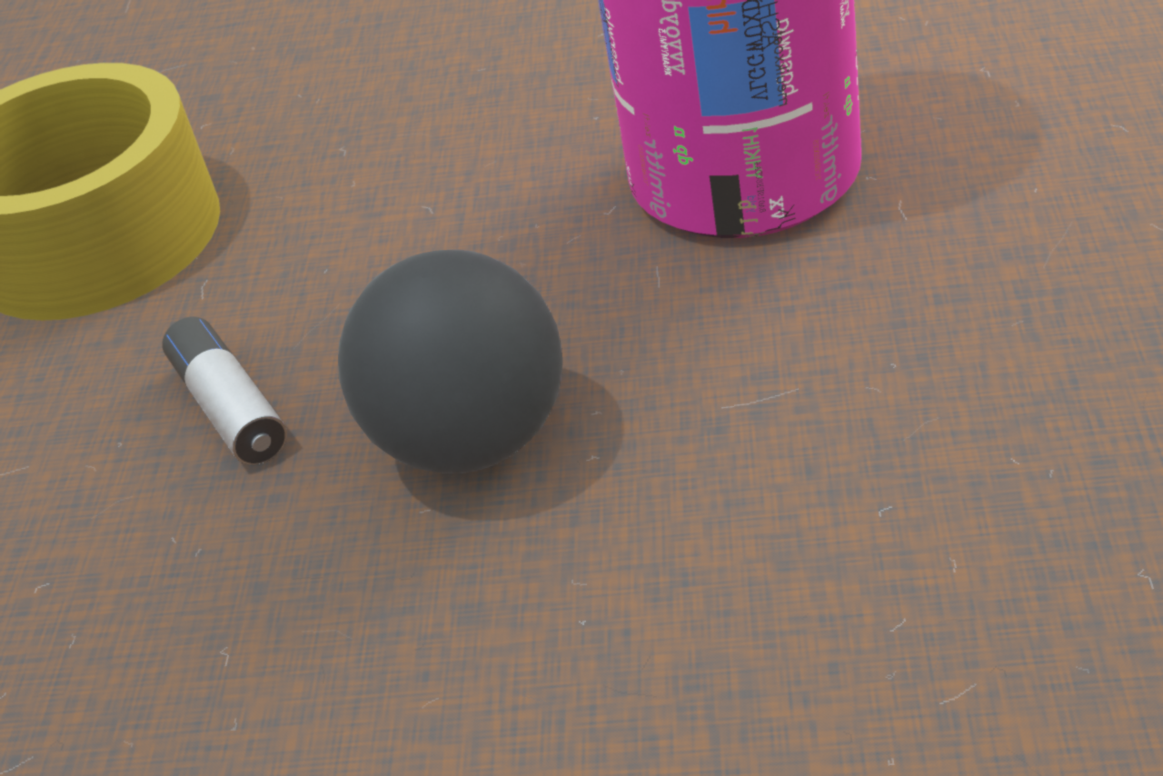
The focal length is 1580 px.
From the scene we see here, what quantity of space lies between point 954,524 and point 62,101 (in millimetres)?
382

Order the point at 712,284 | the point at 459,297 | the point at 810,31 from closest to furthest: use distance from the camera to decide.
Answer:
the point at 459,297 → the point at 810,31 → the point at 712,284

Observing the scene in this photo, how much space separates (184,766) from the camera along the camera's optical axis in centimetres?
41.8

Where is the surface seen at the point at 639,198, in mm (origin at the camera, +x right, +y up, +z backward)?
(20, 67, -558)

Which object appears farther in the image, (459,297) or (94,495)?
(94,495)

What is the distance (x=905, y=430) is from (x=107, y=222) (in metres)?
0.29

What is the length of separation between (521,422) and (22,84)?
28.4 cm

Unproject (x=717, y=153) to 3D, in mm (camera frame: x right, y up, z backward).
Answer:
(45, 77, -518)

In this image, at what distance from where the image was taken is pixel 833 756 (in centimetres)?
38.9

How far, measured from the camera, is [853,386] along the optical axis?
0.48 meters

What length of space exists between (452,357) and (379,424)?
0.03 m

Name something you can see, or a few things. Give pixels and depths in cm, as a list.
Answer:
- ball (450, 361): 43.8 cm

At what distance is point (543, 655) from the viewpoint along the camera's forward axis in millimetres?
427

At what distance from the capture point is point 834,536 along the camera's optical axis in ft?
1.45

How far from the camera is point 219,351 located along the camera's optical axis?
51.9 centimetres

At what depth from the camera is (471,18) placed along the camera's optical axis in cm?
69.3

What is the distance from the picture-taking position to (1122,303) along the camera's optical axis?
1.616 ft

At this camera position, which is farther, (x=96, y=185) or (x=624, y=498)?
(x=96, y=185)
